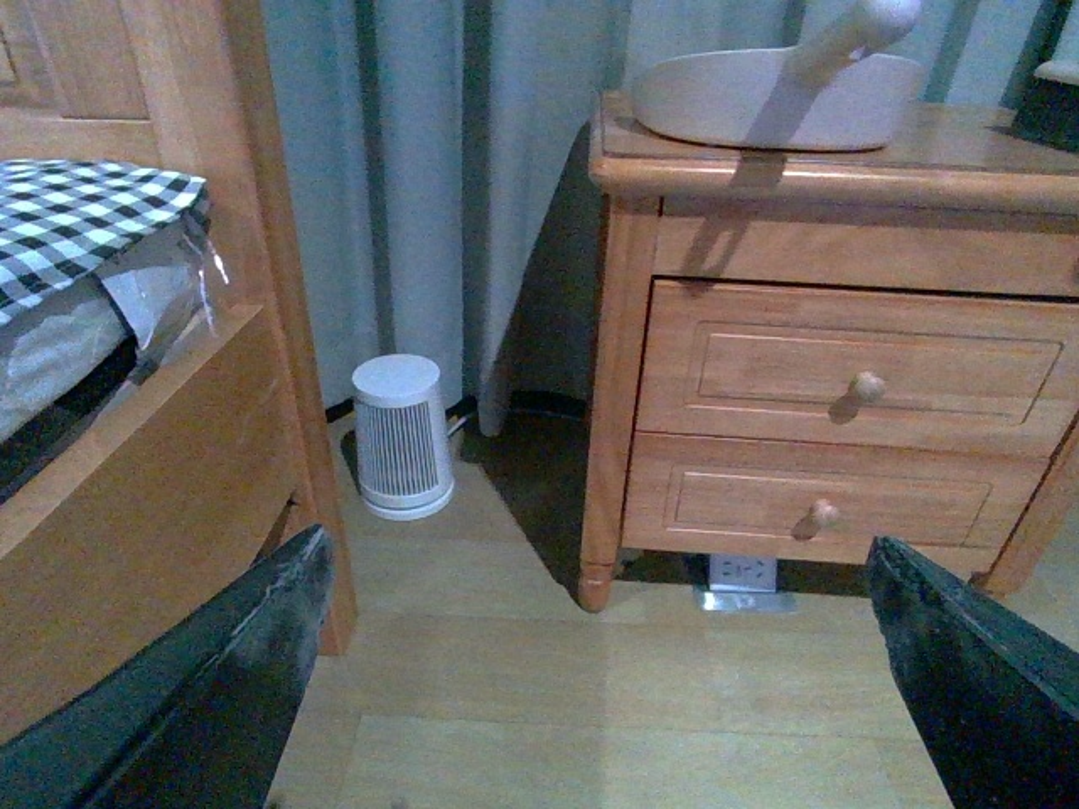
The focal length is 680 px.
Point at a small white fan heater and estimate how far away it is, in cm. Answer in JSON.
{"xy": [402, 435], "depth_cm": 86.5}
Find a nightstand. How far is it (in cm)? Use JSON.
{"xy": [843, 304], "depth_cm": 55.1}
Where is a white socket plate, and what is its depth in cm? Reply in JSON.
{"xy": [742, 575], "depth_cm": 83.1}
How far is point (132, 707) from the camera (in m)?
0.065
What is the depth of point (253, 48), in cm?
44.7
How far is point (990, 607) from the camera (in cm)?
8.1
